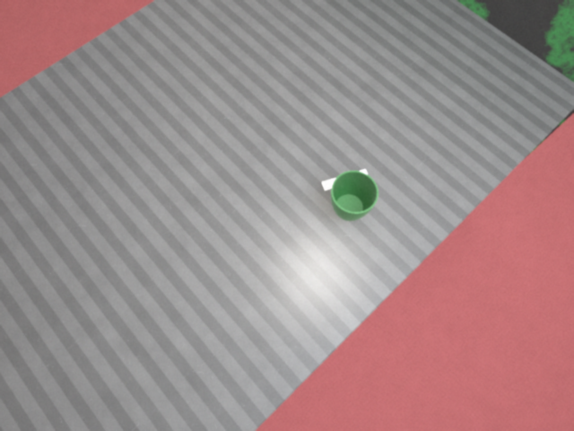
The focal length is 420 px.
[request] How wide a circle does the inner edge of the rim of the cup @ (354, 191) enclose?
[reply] approx. 87 millimetres
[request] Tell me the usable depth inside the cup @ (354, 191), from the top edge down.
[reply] approx. 80 millimetres
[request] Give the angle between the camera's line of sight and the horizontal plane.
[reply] approx. 69°
